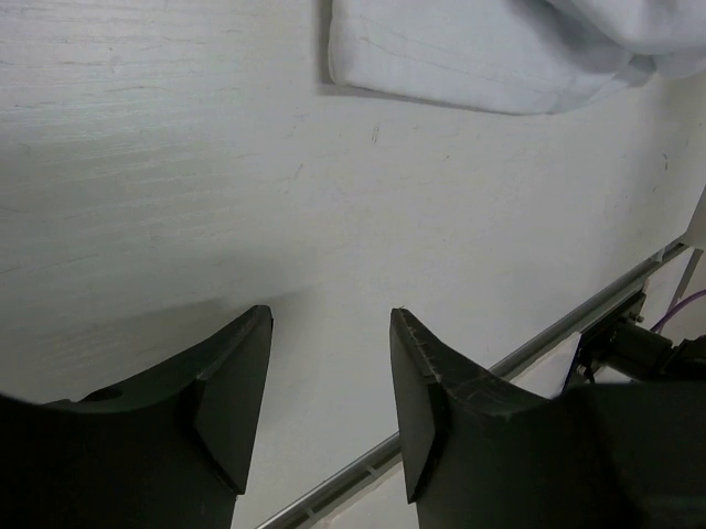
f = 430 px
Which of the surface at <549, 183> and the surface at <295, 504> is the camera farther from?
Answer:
The surface at <549, 183>
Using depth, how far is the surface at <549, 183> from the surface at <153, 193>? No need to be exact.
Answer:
About 26 cm
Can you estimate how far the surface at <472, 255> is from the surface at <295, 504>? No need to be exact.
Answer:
About 18 cm
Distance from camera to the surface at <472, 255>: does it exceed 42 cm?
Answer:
Nope
